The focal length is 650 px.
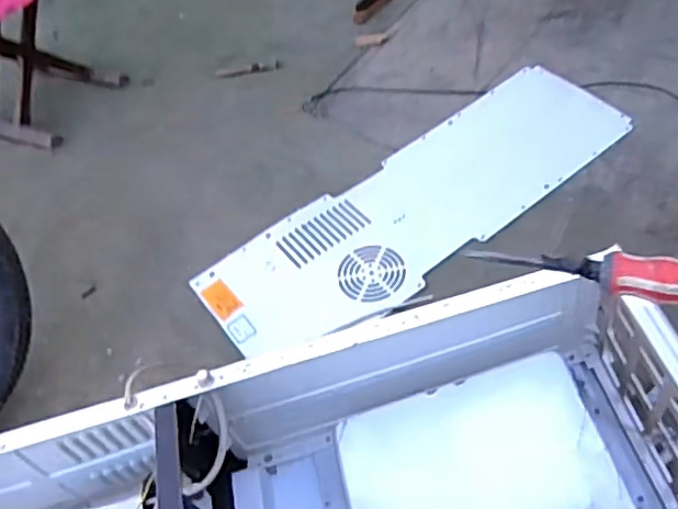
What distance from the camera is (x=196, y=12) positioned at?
67.70 inches

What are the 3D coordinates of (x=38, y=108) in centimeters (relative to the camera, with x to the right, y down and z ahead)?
(-67.1, -33.4, 154.1)

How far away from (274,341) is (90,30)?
1.107 m

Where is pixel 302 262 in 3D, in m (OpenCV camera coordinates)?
(-0.061, 0.013, 1.151)

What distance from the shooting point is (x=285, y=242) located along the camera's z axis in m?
1.187

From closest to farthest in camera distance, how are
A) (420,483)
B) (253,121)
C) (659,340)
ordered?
(659,340), (420,483), (253,121)

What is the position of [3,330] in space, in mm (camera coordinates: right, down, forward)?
(-471, 106, 997)

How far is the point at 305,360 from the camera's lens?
736 millimetres

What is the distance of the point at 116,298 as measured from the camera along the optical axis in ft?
3.950

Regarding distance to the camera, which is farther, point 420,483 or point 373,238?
point 373,238

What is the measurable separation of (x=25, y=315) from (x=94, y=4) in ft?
3.665

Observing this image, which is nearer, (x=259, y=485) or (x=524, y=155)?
(x=259, y=485)

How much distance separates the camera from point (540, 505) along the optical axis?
2.261ft

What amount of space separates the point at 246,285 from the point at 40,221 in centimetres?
44.4

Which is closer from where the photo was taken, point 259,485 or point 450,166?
point 259,485

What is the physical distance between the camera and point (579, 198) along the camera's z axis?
45.07 inches

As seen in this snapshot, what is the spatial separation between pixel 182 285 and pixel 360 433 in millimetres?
540

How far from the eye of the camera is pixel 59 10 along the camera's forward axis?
1.794 meters

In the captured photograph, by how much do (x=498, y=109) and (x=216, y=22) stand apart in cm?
80.1

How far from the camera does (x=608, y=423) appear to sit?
2.662 feet

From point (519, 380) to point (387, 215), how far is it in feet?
1.672

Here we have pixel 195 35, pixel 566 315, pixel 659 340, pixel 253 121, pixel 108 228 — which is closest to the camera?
pixel 659 340

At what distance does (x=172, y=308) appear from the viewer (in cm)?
116.0
